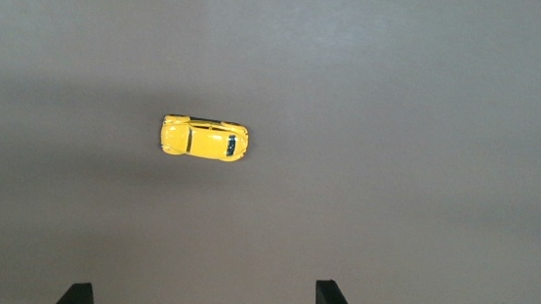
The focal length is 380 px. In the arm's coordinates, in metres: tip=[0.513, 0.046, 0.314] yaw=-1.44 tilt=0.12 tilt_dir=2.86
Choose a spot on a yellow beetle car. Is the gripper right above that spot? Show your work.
Yellow beetle car: pixel (219, 140)
Going straight down, the gripper lands at: (230, 145)
Gap right in the image ~ -0.013 m
Gap up in the image ~ 0.008 m
Image right, in the arm's axes = (cos(yaw), sin(yaw)) = (cos(-1.44), sin(-1.44)) = (0.130, -0.991)
Image up, in the arm's axes = (-sin(yaw), cos(yaw)) = (0.991, 0.130)
Move = gap right * image right + gap up * image up = -0.013 * (0.130, -0.991) + 0.008 * (0.991, 0.130) = (0.006, 0.014) m
New position = tip + move = (0.513, 0.046) + (0.006, 0.014) = (0.519, 0.060) m
Length of the move = sqrt(0.006**2 + 0.014**2) = 0.015 m
Lined up (within 0.02 m)? 0.015 < 0.02, so yes
